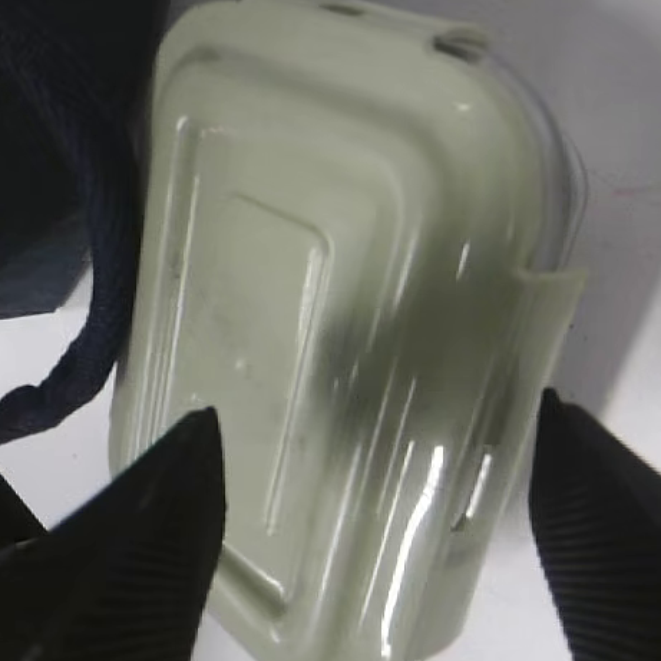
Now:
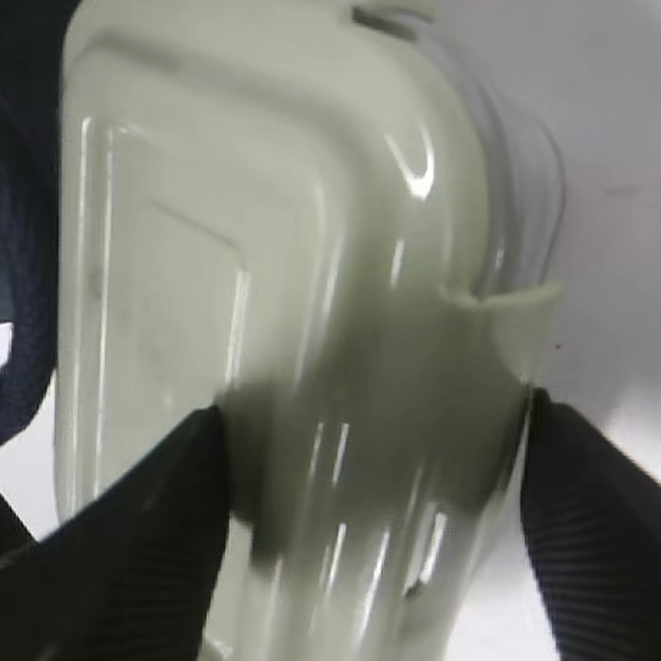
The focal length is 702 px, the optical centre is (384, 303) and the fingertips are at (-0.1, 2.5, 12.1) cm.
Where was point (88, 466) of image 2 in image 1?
[151, 434]
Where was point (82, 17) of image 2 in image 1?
[177, 34]
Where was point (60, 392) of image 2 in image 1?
[130, 365]
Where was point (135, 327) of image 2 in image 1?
[211, 303]
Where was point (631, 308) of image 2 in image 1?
[638, 292]
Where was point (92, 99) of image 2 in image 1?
[186, 105]
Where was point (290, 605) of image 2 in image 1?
[354, 532]
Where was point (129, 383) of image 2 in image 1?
[204, 352]
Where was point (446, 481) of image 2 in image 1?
[494, 428]
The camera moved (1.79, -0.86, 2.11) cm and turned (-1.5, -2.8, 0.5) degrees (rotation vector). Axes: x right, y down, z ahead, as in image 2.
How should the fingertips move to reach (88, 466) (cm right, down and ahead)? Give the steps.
In image 1: (151, 434)
Lens distortion: small
Without the rotation = (151, 434) rotated by (1.5, 2.8, -0.5) degrees = (191, 415)
Disparity in x = 191 - 88 = 103 px
Pixels from centre = 191 - 384 = -193 px
Depth = (focal length * move right - pixels from centre * move ahead) / disparity = (702 * 1.79 - (-193) * 2.11) / 103 = (1256.58 - (-407.23)) / 103 = 1663.81 / 103 = 16.2 cm
Right of the camera = (x - centre x) * depth / focal length = (88 - 384) * 16.2 / 702 = -6.8 cm
Down from the camera = (y - centre y) * depth / focal length = (466 - 303) * 16.2 / 702 = 3.8 cm
From the fingertips = (right, down, depth) - fingertips = (-6.8, 3.8, 16.2) - (-0.1, 2.5, 12.1) = (-6.7, 1.3, 4.1) cm
If I closed now, would that point be between the fingertips? no
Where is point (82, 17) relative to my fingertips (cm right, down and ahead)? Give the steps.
In image 1: (177, 34)
Lens distortion: small
Without the rotation = (177, 34) rotated by (1.5, 2.8, -0.5) degrees = (209, 18)
Disparity in x = 209 - 82 = 127 px
Pixels from centre = 209 - 384 = -175 px
Depth = (focal length * move right - pixels from centre * move ahead) / disparity = (702 * 1.79 - (-175) * 2.11) / 127 = (1256.58 - (-369.25)) / 127 = 1625.83 / 127 = 12.8 cm
Right of the camera = (x - centre x) * depth / focal length = (82 - 384) * 12.8 / 702 = -5.5 cm
Down from the camera = (y - centre y) * depth / focal length = (17 - 303) * 12.8 / 702 = -5.2 cm
From the fingertips = (right, down, depth) - fingertips = (-5.5, -5.2, 12.8) - (-0.1, 2.5, 12.1) = (-5.4, -7.7, 0.7) cm
If I closed now, would that point be between the fingertips? no
